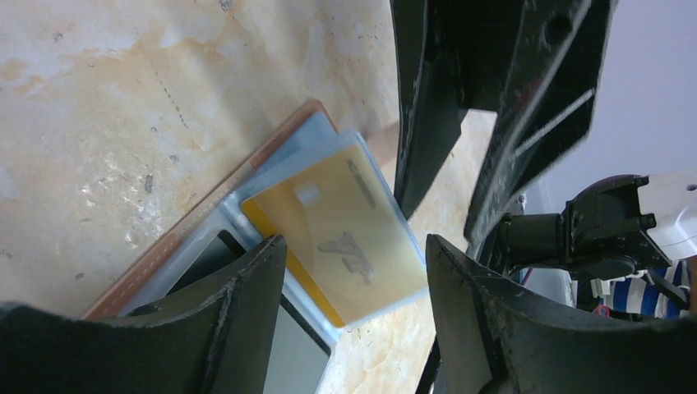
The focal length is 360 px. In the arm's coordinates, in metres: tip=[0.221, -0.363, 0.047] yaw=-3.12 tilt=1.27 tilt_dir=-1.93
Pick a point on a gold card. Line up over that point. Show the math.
Gold card: at (354, 254)
Where the gripper would land: (354, 243)
Gap right in the image ≈ 0.004 m
Gap up in the image ≈ -0.004 m
Image right, in the arm's axes = (cos(yaw), sin(yaw)) = (cos(-3.12), sin(-3.12)) = (-1.000, -0.022)
Image up, in the arm's axes = (-sin(yaw), cos(yaw)) = (0.022, -1.000)
Move = gap right × image right + gap up × image up = 0.004 × (-1.000, -0.022) + (-0.004) × (0.022, -1.000) = (-0.004, 0.004) m
New position = tip + move = (0.221, -0.363) + (-0.004, 0.004) = (0.217, -0.359) m
Length of the move = √((-0.004)² + 0.004²) = 0.006 m
Lined up before moving (within 0.02 m)? 0.006 < 0.02, so yes
